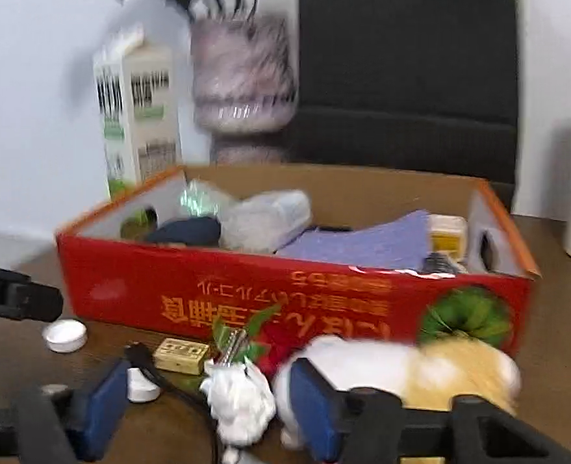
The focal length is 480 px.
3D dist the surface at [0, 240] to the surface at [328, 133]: 846 millimetres.
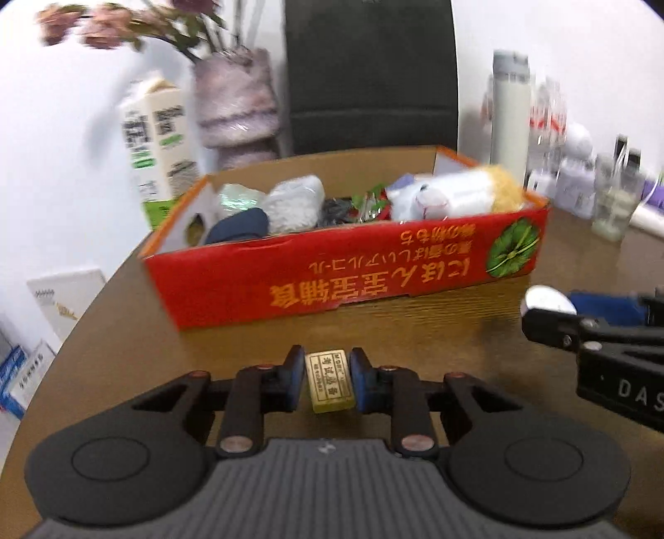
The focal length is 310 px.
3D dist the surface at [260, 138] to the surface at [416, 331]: 357 millimetres.
